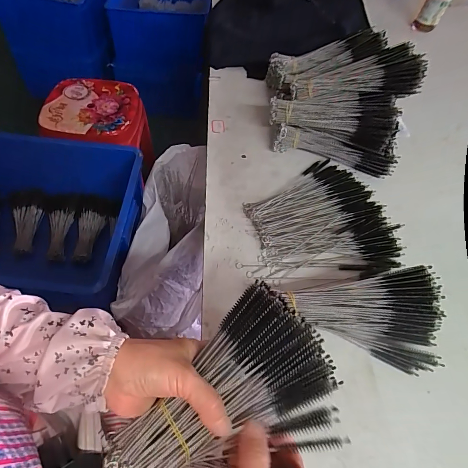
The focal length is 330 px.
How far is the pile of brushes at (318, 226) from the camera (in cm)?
50.8
